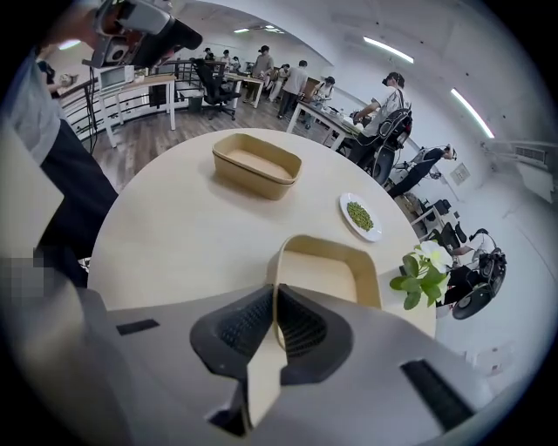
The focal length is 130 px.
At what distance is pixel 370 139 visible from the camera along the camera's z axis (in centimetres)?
116.5

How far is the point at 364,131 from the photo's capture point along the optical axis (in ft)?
3.792

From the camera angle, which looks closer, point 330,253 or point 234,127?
point 330,253

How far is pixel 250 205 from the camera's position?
0.231 metres

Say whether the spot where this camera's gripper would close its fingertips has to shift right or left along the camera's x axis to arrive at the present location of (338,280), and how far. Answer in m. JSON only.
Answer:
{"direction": "right", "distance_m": 0.090}

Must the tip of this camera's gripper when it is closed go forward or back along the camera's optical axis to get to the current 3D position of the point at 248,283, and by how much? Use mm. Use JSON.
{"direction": "forward", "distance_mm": 55}

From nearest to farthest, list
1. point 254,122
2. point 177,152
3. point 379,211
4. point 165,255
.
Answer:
point 165,255
point 177,152
point 379,211
point 254,122

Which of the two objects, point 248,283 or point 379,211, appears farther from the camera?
point 379,211

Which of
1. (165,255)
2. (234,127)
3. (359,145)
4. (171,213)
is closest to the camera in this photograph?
(165,255)

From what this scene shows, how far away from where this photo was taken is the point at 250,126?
6.805 feet

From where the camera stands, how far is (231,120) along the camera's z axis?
2.001 m

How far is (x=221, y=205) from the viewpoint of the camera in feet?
0.692

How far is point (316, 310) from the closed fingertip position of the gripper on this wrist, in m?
0.049

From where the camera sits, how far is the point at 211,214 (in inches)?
7.67

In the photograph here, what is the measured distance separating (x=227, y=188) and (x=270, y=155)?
0.133 metres

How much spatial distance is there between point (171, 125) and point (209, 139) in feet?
6.698

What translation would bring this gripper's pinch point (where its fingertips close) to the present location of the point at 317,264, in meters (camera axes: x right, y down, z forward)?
(0.057, 0.004, 0.058)

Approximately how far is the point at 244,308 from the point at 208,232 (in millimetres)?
142

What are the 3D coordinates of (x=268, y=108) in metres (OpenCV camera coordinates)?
(-0.341, -3.347, 3.181)

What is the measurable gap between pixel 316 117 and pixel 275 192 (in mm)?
1636

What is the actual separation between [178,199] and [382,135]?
1.767m

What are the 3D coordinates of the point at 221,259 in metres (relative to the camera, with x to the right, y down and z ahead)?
(-0.078, 0.051, 0.166)

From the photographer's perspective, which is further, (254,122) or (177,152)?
(254,122)

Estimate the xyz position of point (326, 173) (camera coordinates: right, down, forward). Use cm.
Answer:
(15.3, -15.5, 40.2)

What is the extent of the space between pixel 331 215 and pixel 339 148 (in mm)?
2938

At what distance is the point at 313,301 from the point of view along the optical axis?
0.256 feet

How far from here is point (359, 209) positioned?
1.108ft
